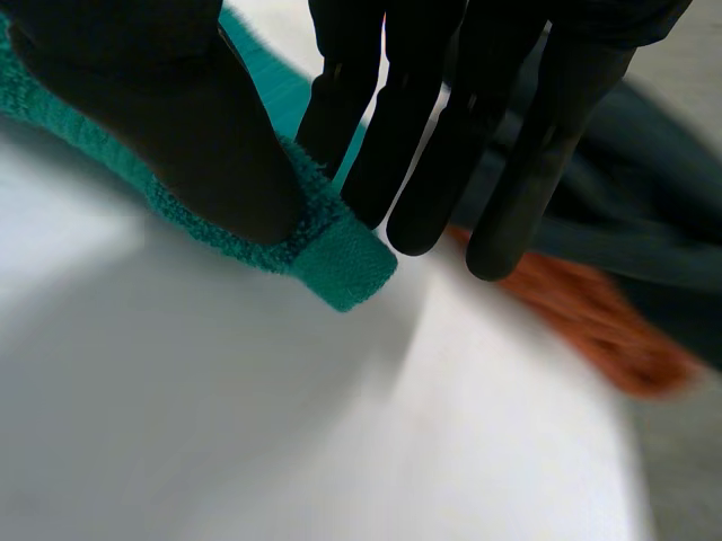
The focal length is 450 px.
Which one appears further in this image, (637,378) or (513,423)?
(637,378)

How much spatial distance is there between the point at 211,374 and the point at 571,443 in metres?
0.172

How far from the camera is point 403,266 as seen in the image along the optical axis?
8.48 inches

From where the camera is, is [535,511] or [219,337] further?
[535,511]

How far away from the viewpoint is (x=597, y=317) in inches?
9.63

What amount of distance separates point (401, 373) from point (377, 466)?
39 mm

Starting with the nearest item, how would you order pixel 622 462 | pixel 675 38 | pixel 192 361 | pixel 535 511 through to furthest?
pixel 192 361 → pixel 535 511 → pixel 622 462 → pixel 675 38

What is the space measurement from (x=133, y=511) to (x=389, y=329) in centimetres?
11.0

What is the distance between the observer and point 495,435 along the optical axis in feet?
0.595

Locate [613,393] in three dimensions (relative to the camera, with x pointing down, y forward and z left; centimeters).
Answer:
(7.5, 26.1, -15.1)

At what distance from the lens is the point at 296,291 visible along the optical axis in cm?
16.5

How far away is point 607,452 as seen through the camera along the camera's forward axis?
22.0cm

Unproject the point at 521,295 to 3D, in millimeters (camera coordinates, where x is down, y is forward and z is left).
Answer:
(17, 255, -95)

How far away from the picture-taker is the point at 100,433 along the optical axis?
105mm

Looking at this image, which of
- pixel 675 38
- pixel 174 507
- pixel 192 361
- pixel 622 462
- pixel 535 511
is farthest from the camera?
pixel 675 38

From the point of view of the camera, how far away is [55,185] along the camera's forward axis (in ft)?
0.447

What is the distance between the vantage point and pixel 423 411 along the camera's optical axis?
167mm

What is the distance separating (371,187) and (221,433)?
81 mm

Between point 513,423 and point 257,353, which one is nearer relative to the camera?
point 257,353

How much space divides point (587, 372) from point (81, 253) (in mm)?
257

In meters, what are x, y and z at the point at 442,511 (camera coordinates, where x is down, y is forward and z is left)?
(0.081, 0.146, -0.028)

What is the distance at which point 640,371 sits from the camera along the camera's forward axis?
261 mm
